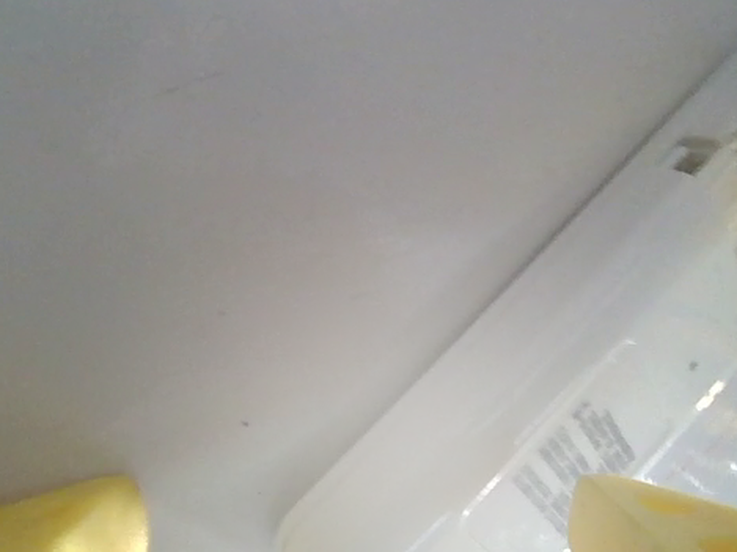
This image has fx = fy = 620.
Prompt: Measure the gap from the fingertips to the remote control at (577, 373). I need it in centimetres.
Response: 4.3

